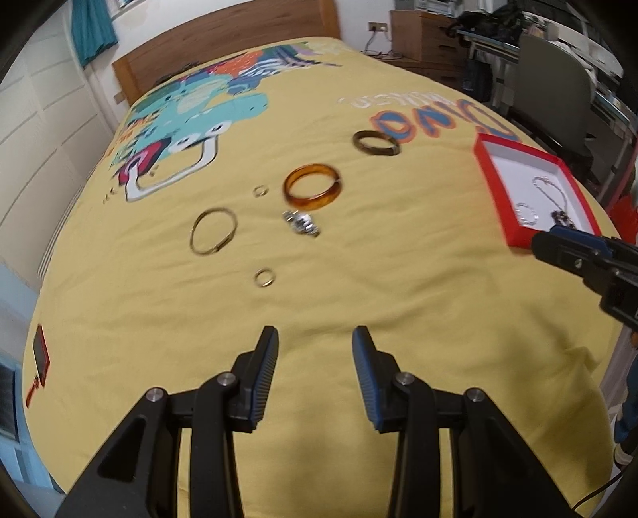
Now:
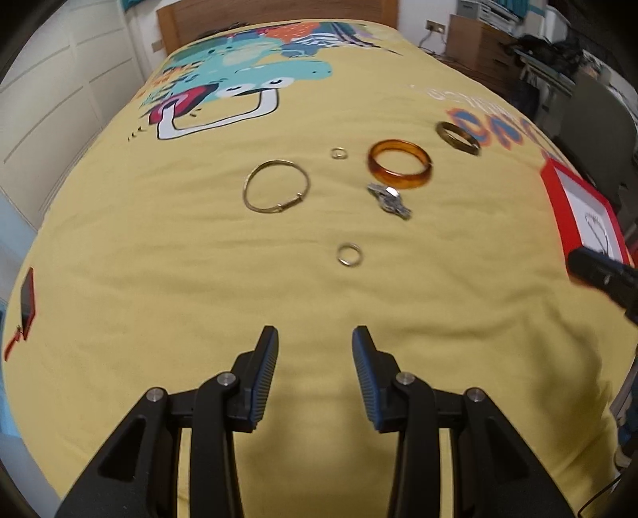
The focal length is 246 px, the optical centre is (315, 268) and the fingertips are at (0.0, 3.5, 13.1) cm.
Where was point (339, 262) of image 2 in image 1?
[256, 285]
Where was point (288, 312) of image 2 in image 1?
[223, 330]
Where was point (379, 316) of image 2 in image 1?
[287, 322]
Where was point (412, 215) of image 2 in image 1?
[321, 231]
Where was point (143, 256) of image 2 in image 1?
[125, 303]
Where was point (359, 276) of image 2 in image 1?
[271, 293]
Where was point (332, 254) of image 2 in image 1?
[251, 279]
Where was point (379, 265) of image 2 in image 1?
[287, 281]
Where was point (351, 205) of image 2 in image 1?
[268, 235]
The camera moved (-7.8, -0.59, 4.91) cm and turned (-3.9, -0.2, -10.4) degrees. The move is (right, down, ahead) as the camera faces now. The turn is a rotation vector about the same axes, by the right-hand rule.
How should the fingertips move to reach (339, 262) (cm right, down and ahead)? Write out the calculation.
Same point in image 1: (256, 285)
Lens distortion: small
With the camera's turn undone = (256, 285) rotated by (3.9, 0.2, 10.4) degrees = (256, 257)
Shift in x = 256 - 339 = -83 px
Pixels from centre = 256 - 315 = -59 px
Depth = (focal length * move right - pixels from centre * move ahead) / shift = (246 * (-7.8) - (-59) * 4.91) / (-83) = (-1918.8 - (-289.69)) / (-83) = -1629.11 / (-83) = 19.6 cm
Right of the camera = (x - centre x) * depth / focal length = (339 - 315) * 19.6 / 246 = 1.9 cm
Down from the camera = (y - centre y) * depth / focal length = (262 - 268) * 19.6 / 246 = -0.5 cm
Offset = (right, down, depth) - fingertips = (1.9, -0.5, 19.6) - (0.0, 3.5, 13.1) = (1.9, -4.0, 6.5) cm
Is that point where the fingertips would close? no
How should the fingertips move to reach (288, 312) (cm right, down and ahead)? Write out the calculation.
Same point in image 1: (223, 330)
Lens distortion: too large to triangulate
Depth by eye ≈ 18.1 cm
Right of the camera = (x - centre x) * depth / focal length = (288 - 315) * 18.1 / 246 = -2.0 cm
Down from the camera = (y - centre y) * depth / focal length = (312 - 268) * 18.1 / 246 = 3.2 cm
Offset = (right, down, depth) - fingertips = (-2.0, 3.2, 18.1) - (0.0, 3.5, 13.1) = (-2.0, -0.3, 5.0) cm
Is that point where the fingertips would close? no
